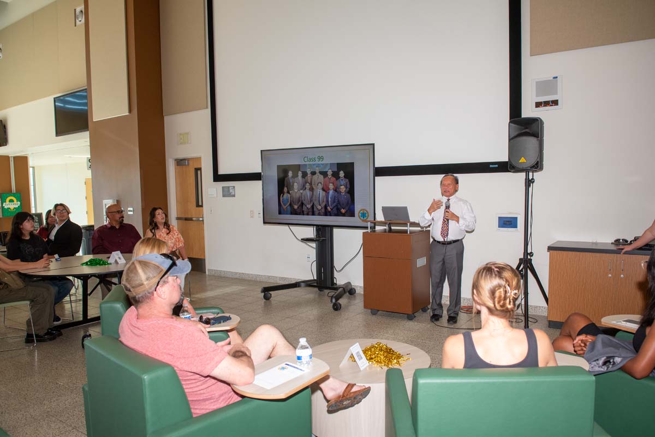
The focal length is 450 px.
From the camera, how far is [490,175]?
535 cm

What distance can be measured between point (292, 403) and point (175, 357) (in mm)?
622

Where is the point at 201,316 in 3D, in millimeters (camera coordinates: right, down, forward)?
(-854, 667, 3049)

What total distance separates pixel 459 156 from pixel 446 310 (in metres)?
1.89

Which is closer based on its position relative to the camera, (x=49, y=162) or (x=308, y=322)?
(x=308, y=322)

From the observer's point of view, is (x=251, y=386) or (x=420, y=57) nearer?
(x=251, y=386)

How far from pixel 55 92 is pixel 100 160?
289 centimetres

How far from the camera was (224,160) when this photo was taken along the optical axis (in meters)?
7.87

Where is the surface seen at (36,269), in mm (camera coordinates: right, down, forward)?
(-3091, 545, 4770)

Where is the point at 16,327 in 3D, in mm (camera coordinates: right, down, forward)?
(-3605, 1260, 5211)

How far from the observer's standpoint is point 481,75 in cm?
534

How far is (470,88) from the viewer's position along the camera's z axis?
213 inches

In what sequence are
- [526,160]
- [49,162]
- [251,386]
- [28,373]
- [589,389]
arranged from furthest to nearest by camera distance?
[49,162]
[526,160]
[28,373]
[251,386]
[589,389]

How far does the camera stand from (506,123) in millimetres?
5211

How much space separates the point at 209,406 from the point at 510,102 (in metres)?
4.60

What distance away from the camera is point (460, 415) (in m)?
1.51

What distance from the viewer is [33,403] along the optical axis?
3.25 metres

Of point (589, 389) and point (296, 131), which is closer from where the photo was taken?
point (589, 389)

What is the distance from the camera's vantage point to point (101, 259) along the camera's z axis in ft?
16.9

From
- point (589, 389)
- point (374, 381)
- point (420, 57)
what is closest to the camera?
point (589, 389)

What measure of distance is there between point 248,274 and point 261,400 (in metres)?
5.91

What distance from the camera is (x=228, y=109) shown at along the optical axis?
25.2 ft

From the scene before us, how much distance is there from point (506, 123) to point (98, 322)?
5.28 metres
